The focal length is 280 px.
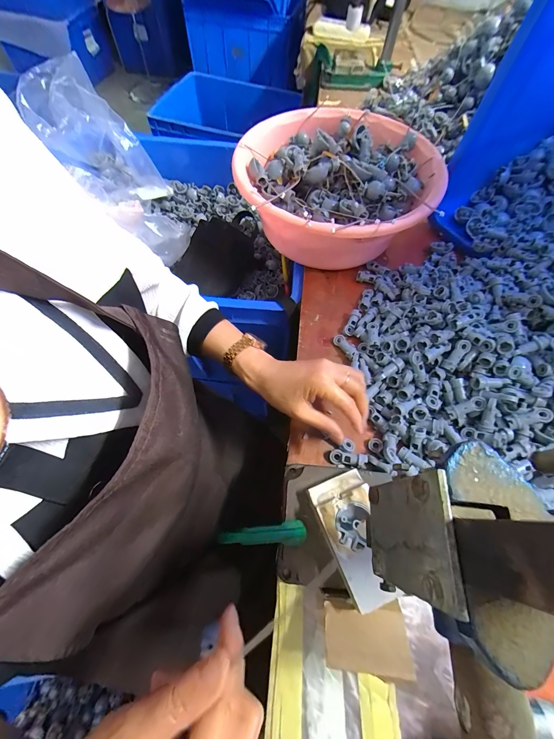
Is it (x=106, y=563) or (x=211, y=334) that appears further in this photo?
(x=211, y=334)

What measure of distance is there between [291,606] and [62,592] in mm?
212

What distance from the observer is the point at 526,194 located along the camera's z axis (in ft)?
1.80

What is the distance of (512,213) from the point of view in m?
0.54

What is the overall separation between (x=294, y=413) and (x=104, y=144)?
890mm

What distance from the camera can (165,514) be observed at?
0.817 feet

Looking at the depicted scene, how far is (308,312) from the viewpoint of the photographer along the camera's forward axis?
0.46 m

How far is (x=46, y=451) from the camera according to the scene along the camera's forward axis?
0.592 ft

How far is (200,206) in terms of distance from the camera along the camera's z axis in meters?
0.79

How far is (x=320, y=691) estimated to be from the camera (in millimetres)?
258

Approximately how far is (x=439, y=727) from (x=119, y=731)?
28.6 centimetres

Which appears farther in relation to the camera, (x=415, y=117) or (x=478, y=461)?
(x=415, y=117)

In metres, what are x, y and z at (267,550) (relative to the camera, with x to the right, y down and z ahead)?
(-0.011, 0.226, 0.352)

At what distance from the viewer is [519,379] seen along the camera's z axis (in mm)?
354

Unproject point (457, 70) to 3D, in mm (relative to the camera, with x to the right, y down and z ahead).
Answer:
(463, -767, 725)

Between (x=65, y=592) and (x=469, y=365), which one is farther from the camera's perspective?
(x=469, y=365)

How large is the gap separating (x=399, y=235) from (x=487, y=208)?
6.31 inches

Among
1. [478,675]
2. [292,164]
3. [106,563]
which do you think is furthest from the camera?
[292,164]

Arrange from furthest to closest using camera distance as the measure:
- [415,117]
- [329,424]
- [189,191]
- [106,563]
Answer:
[189,191]
[415,117]
[329,424]
[106,563]

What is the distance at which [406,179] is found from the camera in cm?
48.2

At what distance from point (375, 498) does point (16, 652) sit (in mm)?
223

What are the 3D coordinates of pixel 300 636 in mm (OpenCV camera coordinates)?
(23, 262, 276)

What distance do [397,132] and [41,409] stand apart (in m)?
0.69
